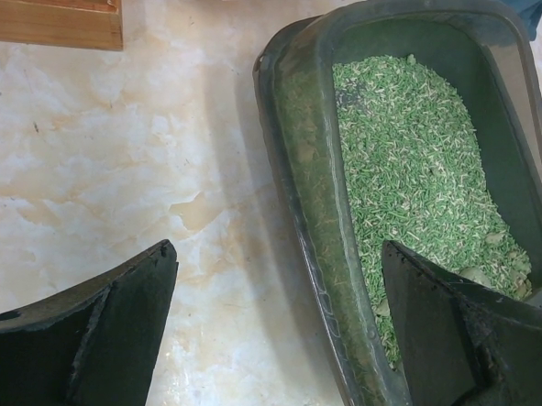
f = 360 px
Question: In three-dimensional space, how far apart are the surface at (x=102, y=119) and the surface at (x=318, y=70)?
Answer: 176 mm

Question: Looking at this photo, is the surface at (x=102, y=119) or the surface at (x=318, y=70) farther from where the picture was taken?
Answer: The surface at (x=102, y=119)

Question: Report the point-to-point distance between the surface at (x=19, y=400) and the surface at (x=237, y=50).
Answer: 324 mm

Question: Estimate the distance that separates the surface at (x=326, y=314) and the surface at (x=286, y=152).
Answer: 120 mm

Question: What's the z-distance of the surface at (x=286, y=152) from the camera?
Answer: 261 mm

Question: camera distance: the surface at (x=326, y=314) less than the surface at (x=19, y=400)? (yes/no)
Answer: No

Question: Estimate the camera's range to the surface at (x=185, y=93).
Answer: 311 mm

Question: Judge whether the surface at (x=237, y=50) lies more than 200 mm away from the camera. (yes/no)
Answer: Yes

